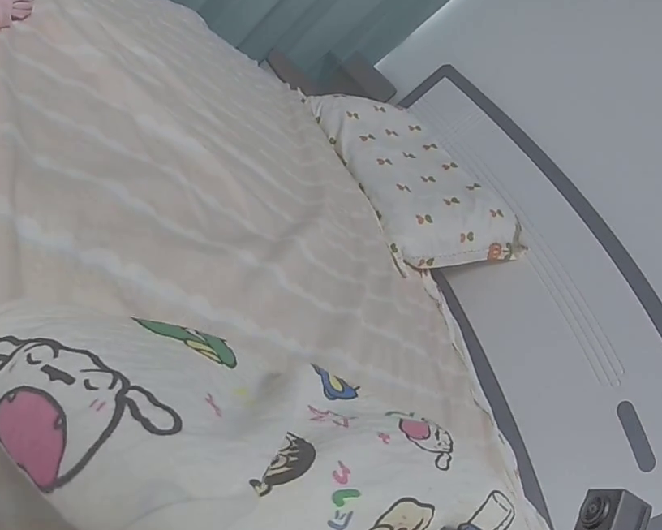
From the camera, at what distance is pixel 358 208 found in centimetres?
93.2

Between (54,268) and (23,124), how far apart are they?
0.139 meters

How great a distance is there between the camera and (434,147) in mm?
1295

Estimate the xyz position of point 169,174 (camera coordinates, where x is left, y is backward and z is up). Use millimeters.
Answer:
(146, -375, 88)

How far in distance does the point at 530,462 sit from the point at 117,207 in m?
1.020

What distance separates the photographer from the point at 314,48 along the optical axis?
5.466 ft

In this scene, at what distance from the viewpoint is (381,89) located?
1.564 metres

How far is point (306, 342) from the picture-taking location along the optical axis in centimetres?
40.3

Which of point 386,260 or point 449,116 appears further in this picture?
point 449,116

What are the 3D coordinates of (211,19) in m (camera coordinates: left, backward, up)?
(0.357, -1.351, 0.870)

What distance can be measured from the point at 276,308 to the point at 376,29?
1635mm

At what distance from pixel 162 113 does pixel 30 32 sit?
0.576ft

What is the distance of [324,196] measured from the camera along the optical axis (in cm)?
76.9

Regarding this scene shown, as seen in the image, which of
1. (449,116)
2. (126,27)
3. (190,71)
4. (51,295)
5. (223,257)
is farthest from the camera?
(449,116)

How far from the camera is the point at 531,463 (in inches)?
36.28

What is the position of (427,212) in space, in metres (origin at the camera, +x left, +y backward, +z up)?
(-0.229, -1.035, 0.123)

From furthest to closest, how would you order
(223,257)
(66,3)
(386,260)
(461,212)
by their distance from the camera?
(461,212) > (386,260) > (66,3) > (223,257)

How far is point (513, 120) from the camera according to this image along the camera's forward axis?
4.257ft

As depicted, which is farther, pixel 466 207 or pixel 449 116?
pixel 449 116

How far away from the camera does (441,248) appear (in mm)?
1023

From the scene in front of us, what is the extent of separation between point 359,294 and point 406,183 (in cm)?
56.3

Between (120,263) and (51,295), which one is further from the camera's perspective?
(120,263)

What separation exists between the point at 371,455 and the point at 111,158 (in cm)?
30.1
